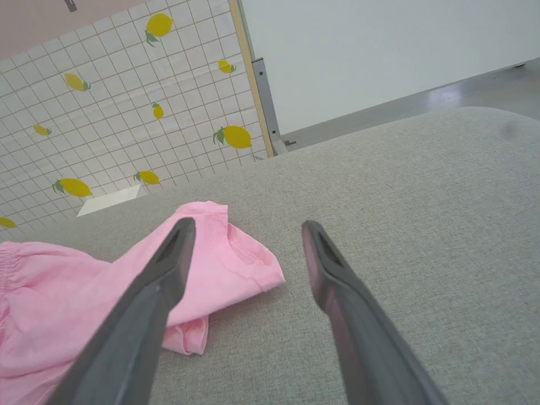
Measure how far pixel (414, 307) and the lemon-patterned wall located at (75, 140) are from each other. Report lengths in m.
About 0.962 metres.
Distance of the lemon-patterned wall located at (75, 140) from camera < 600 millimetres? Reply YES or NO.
NO.
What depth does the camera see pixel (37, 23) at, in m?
0.615 metres, roughly.
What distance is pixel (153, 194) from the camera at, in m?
0.425 metres or so.
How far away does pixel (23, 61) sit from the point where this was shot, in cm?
Looks like 65.3 centimetres.
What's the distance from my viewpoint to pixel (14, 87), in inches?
Somewhere near 26.9 inches.
